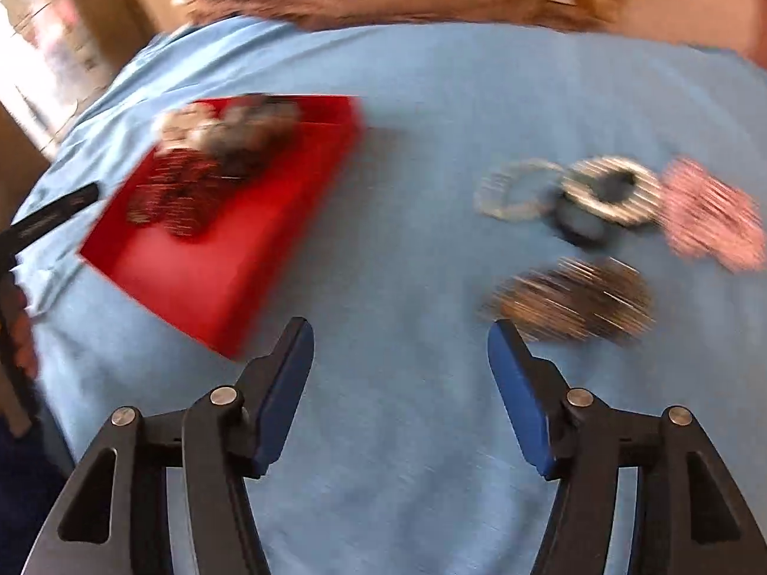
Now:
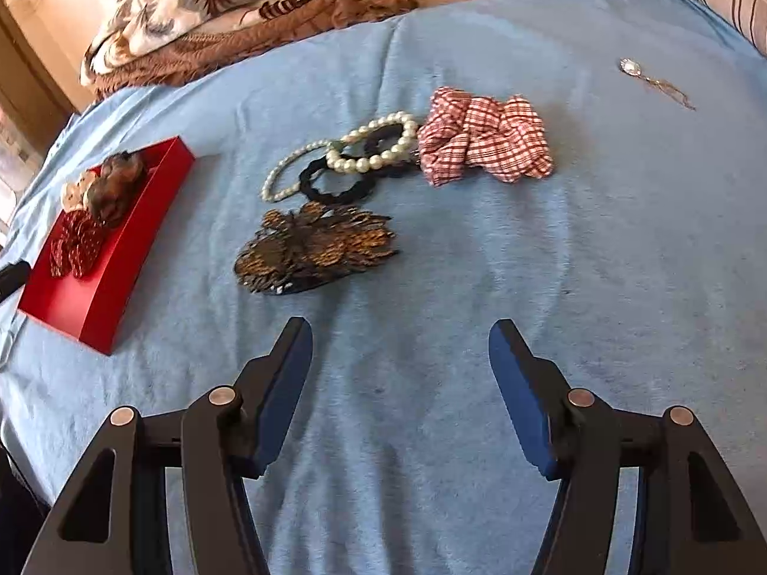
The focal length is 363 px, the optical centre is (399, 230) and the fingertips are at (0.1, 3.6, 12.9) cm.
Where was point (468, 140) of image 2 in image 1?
[708, 220]
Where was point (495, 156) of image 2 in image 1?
[726, 243]
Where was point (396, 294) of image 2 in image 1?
[655, 361]
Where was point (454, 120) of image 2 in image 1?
[700, 198]
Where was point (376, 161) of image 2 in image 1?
[623, 212]
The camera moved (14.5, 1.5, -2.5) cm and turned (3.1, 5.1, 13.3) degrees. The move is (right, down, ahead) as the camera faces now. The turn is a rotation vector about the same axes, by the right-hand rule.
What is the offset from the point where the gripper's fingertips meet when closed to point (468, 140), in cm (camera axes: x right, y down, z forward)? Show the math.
Same point in image 1: (708, 220)
Lens distortion: too large to triangulate
Depth by eye ≈ 21.5 cm
Right of the camera ≈ 4.2 cm
Down from the camera ≈ -5.5 cm
Offset = (right, down, depth) - fingertips = (4.2, -5.5, 21.5) - (0.1, 3.6, 12.9) = (4.1, -9.1, 8.6) cm
Between the fingers? no
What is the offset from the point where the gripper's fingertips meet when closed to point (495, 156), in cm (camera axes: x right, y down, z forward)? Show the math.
Same point in image 1: (726, 243)
Lens distortion: too large to triangulate
Depth by eye ≈ 20.7 cm
Right of the camera ≈ 5.7 cm
Down from the camera ≈ -4.3 cm
Offset = (right, down, depth) - fingertips = (5.7, -4.3, 20.7) - (0.1, 3.6, 12.9) = (5.6, -7.9, 7.8) cm
Between the fingers? no
